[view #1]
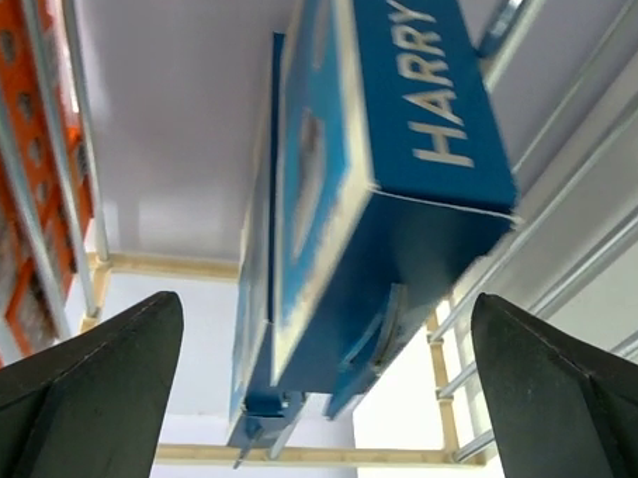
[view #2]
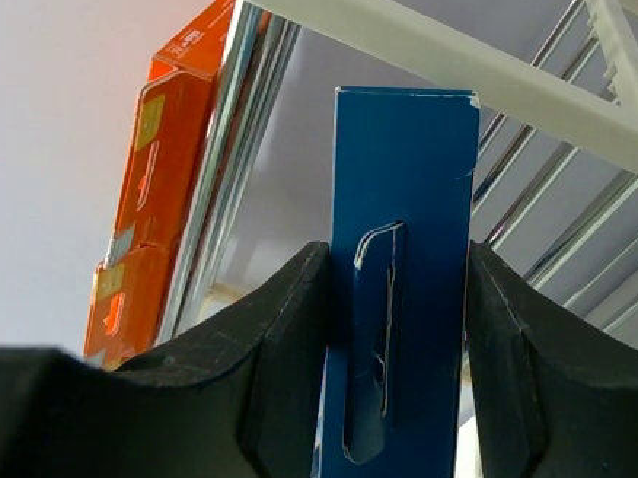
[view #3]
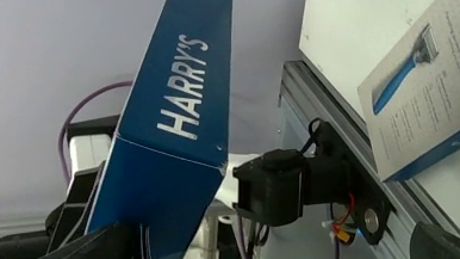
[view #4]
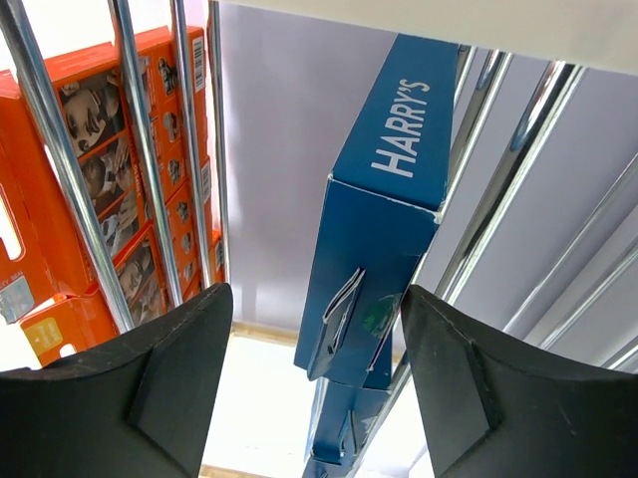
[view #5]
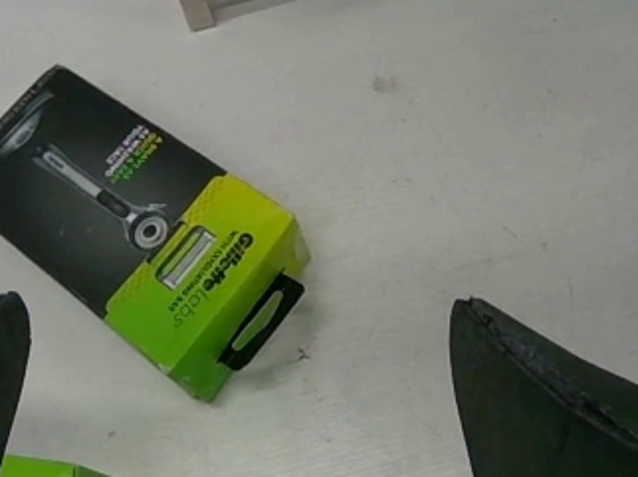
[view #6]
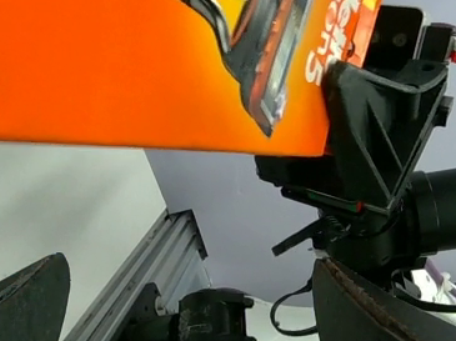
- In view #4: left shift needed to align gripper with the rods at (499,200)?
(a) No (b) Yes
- a
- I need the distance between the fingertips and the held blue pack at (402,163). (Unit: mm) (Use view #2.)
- 30 mm.
